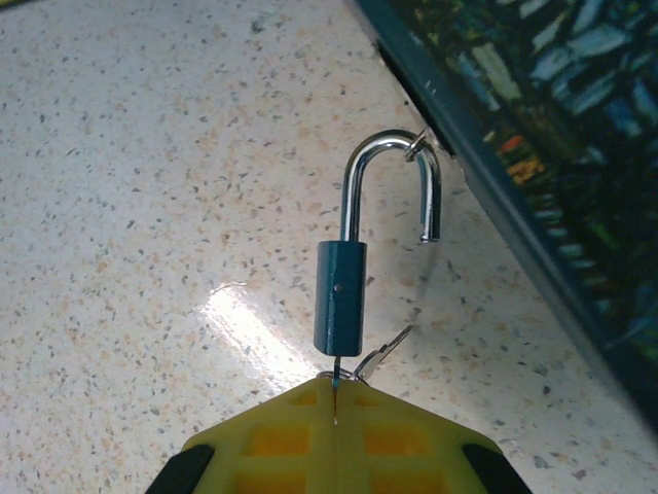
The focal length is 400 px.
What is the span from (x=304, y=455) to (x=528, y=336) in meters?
0.082

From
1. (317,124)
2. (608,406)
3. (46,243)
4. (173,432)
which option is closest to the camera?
(608,406)

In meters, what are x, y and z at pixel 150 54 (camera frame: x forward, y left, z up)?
(0.162, 0.073, 0.080)

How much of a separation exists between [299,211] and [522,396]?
0.296 feet

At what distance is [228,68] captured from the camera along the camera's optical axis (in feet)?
0.489

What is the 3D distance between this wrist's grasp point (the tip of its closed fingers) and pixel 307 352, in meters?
0.047

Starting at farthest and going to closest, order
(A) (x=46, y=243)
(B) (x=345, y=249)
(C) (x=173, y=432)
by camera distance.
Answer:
(A) (x=46, y=243) > (C) (x=173, y=432) > (B) (x=345, y=249)

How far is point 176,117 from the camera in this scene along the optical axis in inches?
6.22

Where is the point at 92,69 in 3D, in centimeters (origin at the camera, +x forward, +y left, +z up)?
(17.3, 10.4, 7.9)

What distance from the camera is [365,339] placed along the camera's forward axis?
13.2 centimetres

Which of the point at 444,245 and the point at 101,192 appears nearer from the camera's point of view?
the point at 444,245

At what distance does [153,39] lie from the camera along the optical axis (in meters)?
0.161

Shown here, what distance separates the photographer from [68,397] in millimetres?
180

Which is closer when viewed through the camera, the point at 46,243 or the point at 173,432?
the point at 173,432

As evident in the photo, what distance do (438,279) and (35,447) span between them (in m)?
0.203

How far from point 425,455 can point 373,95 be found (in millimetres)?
107

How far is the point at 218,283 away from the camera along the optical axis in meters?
0.152

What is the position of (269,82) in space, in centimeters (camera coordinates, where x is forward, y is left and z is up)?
(14.3, 2.2, 6.0)

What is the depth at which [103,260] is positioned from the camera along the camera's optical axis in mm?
172

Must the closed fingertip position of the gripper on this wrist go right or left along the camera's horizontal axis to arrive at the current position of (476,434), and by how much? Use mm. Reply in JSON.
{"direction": "right", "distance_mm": 23}

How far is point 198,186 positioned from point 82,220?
0.064 m

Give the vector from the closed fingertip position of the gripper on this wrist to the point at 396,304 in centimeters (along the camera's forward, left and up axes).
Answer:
(3.6, -2.0, 1.8)

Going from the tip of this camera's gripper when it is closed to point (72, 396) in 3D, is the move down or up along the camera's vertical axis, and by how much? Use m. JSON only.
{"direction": "down", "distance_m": 0.031}

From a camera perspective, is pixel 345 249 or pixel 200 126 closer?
pixel 345 249

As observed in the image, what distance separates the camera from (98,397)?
17.4 centimetres

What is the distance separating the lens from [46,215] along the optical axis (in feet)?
0.604
